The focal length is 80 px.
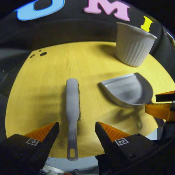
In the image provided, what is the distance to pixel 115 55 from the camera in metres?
0.408

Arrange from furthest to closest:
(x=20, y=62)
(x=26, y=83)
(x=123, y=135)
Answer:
1. (x=20, y=62)
2. (x=26, y=83)
3. (x=123, y=135)

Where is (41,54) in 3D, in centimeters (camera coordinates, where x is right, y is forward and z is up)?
(-33.4, 45.8, 29.1)

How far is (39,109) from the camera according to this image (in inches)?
8.79

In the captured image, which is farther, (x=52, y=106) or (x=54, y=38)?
(x=54, y=38)

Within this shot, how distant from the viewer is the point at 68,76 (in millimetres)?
317

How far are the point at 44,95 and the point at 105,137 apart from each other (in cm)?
25.9

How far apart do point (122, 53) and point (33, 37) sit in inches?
22.21

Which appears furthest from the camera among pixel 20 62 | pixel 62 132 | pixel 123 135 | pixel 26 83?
pixel 20 62

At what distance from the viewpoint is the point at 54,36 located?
397mm

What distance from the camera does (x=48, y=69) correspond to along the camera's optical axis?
0.349 m

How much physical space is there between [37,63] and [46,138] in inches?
18.73

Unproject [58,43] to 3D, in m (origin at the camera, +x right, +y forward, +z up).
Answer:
(-0.224, 0.510, 0.410)

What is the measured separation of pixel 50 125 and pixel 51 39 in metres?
0.617

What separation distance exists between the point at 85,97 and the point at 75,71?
0.144 m

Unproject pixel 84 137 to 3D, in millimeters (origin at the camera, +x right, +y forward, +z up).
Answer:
(-3, 182, -163)

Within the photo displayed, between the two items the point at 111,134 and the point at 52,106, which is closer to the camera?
the point at 111,134

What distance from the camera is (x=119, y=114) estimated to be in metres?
0.227

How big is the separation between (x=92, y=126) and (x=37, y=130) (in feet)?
0.533

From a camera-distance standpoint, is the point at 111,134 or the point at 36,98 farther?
the point at 36,98

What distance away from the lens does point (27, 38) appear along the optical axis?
0.305m

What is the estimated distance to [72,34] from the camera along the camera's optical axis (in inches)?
16.73

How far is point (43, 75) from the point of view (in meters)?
0.324
